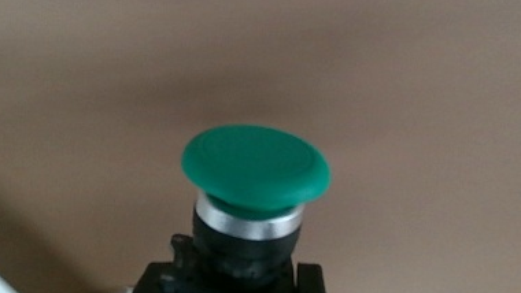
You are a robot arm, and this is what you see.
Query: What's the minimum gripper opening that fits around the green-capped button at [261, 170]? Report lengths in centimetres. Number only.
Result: 3.8
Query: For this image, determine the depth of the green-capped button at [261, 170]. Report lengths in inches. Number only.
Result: 5.3
